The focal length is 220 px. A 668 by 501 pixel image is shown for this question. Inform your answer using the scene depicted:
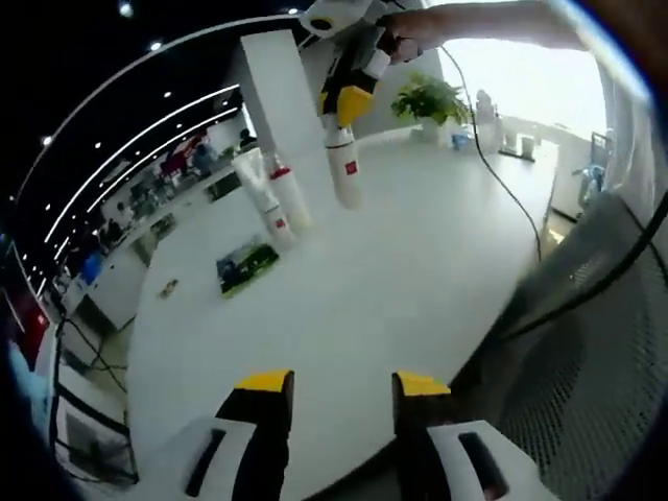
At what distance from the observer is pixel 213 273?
1.323 ft

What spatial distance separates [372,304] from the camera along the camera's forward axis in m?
0.25

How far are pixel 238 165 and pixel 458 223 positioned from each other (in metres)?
0.38

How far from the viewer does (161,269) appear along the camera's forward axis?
1.753 feet

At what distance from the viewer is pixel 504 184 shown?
403mm

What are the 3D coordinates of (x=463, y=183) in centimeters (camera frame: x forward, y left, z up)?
(43.8, -28.5, 21.2)

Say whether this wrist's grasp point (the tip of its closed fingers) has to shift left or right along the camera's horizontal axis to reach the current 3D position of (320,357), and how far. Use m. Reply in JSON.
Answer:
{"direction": "left", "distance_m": 0.021}

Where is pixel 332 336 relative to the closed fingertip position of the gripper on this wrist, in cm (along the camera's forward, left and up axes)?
(10.8, 1.0, -1.9)

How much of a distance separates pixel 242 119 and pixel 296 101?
3.83m

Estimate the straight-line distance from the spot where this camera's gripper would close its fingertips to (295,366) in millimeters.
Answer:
113

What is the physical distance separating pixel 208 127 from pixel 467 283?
6.51 m

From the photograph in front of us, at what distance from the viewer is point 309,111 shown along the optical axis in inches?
87.55

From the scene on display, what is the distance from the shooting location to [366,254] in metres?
0.32

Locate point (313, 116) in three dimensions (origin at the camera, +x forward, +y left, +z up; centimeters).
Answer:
(229.7, 38.9, 199.7)

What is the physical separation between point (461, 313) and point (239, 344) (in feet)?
0.88

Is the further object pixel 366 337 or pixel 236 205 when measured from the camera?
pixel 236 205

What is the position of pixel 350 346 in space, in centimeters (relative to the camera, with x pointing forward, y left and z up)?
(21.9, -0.6, -7.6)

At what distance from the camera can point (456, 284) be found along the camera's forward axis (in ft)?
0.79

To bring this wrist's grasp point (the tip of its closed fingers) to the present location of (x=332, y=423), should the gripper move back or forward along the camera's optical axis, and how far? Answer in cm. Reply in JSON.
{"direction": "forward", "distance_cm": 3.8}

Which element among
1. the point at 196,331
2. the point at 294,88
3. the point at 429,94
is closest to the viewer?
the point at 196,331

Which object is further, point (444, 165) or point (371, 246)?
point (444, 165)

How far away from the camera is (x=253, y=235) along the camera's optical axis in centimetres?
47.7

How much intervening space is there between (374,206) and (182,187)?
4.39 m

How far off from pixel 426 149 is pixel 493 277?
0.70m

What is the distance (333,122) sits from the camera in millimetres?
196

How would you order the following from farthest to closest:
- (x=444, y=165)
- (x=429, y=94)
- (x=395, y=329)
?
(x=429, y=94), (x=444, y=165), (x=395, y=329)
